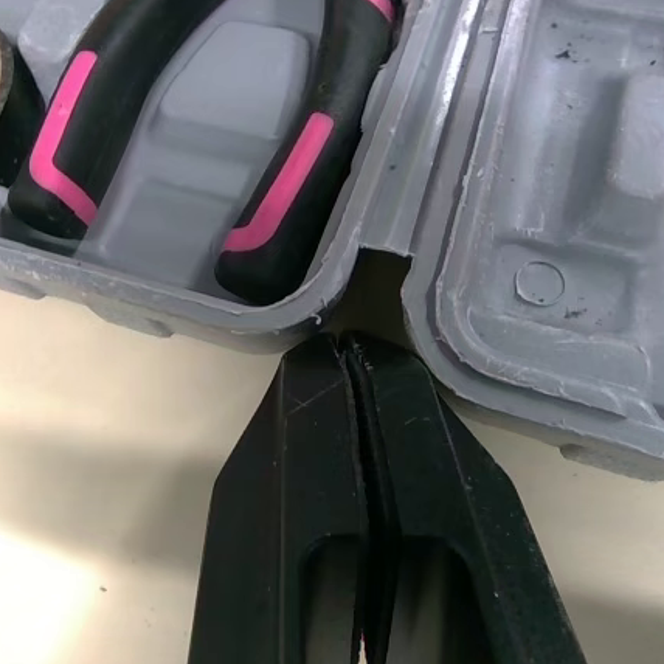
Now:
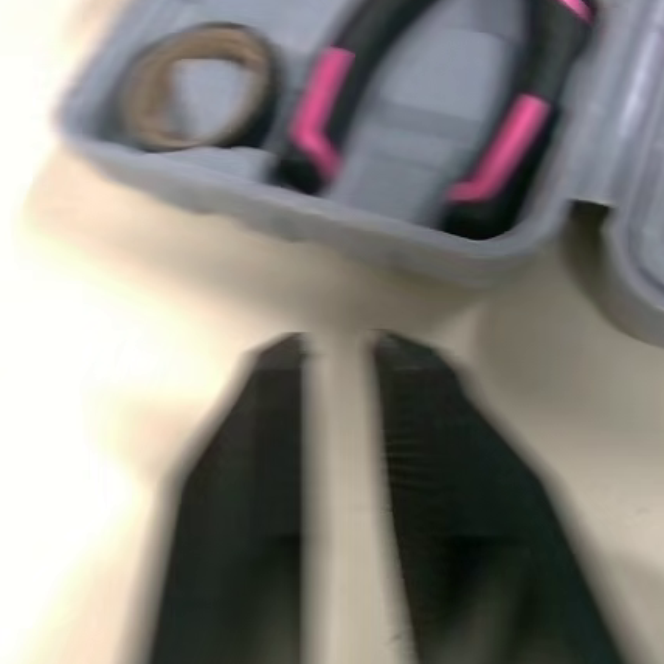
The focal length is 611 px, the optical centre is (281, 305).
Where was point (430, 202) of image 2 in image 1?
[214, 245]
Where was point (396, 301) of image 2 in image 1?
[175, 374]
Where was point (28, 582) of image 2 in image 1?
out of view
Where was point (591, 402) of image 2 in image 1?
hidden
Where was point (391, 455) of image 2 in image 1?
on the gripper
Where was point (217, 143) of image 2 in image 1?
out of view
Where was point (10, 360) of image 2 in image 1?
out of view
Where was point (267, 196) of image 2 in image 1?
out of view
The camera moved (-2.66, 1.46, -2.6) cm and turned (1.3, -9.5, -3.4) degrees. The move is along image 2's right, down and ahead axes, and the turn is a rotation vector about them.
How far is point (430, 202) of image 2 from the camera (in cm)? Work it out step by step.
Same point in image 1: (214, 245)
Lens distortion: small
Corrected for the turn = (214, 245) rotated by (-1.3, 9.5, 3.4) degrees = (319, 258)
Disparity in x = 319 - 430 = -111 px
Pixels from centre = 319 - 281 = 38 px
Depth = (focal length · move right - pixels from centre · move ahead) / disparity = (611 · (-2.66) - 38 · (-2.6)) / (-111) = (-1625.26 - (-98.8)) / (-111) = -1526.46 / (-111) = 13.8 cm
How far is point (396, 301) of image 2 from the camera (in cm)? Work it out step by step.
Same point in image 1: (175, 374)
Lens distortion: small
Corrected for the turn = (175, 374) rotated by (-1.3, 9.5, 3.4) degrees = (273, 384)
Disparity in x = 273 - 396 = -123 px
Pixels from centre = 273 - 281 = -8 px
Depth = (focal length · move right - pixels from centre · move ahead) / disparity = (611 · (-2.66) - (-8) · (-2.6)) / (-123) = (-1625.26 - 20.8) / (-123) = -1646.06 / (-123) = 13.4 cm
